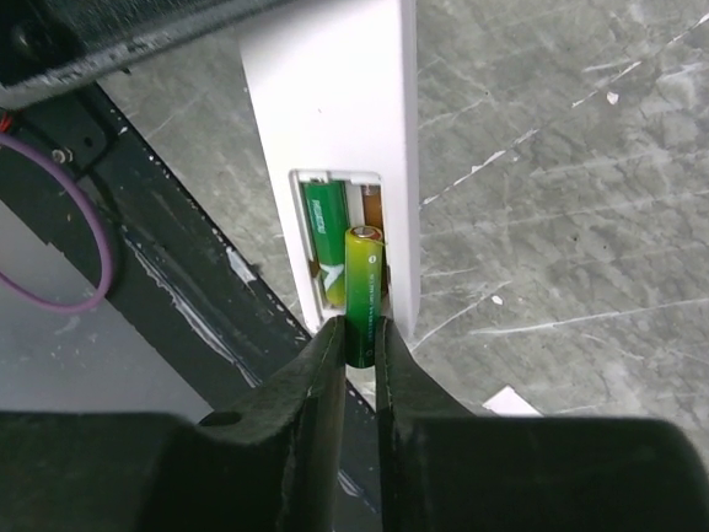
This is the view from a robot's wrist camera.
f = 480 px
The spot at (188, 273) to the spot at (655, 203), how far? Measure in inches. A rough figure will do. 13 inches
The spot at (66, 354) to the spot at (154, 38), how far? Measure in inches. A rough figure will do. 16 inches
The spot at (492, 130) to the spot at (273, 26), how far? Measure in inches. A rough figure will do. 9 inches
